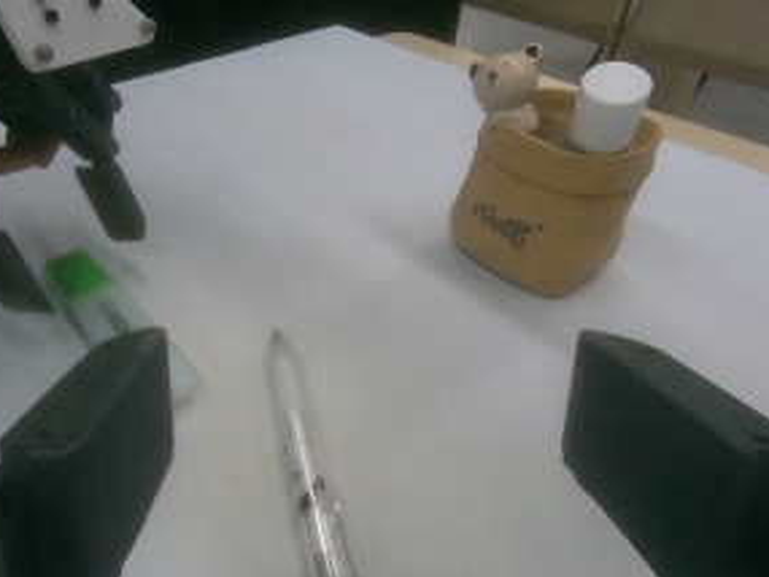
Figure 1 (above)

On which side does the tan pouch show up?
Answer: right
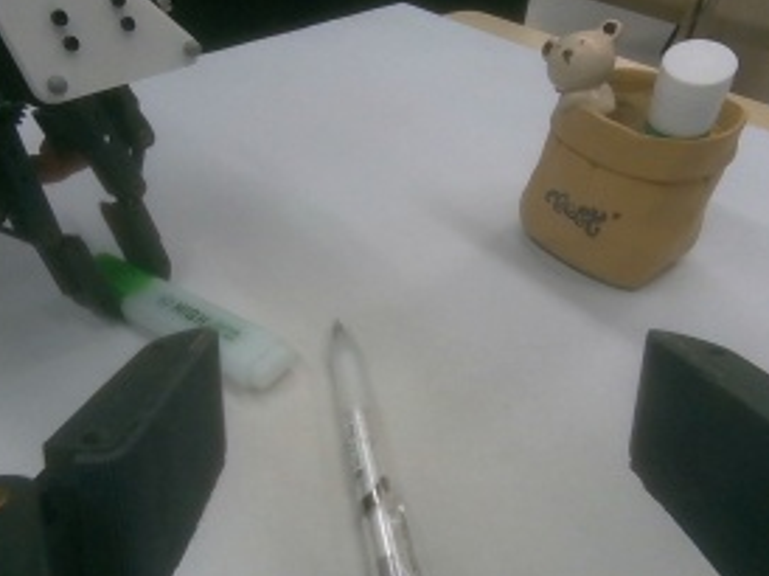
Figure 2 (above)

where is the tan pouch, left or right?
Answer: right
